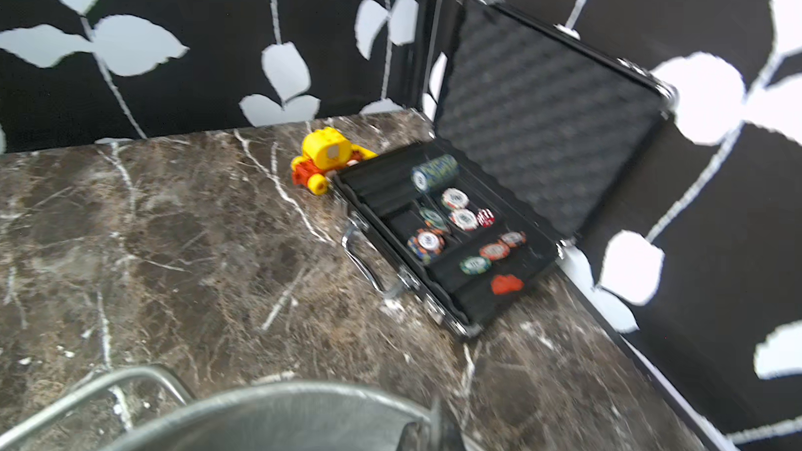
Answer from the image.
**real length of the lid at 547,113?**
My estimate is 28.7 centimeters.

**I'm trying to figure out if the yellow toy at 329,152 or the handle at 141,373 is closer to the camera. Which?**
The handle.

**What is the distance between the camera and the lid at 547,113?**
Roughly 42.6 centimeters from the viewpoint.

